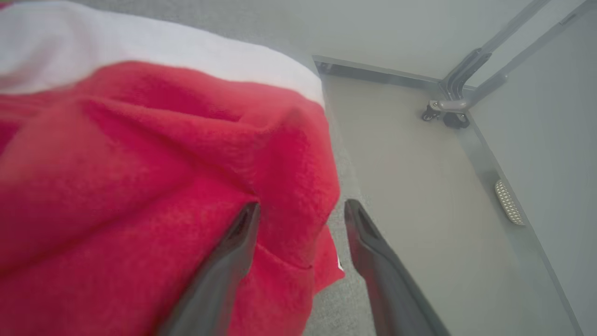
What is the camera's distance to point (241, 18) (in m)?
0.238

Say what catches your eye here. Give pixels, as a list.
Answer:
- garment [140, 186]

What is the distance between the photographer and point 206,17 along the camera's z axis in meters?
0.215

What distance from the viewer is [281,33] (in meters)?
0.253

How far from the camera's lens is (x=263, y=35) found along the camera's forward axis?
0.238 meters
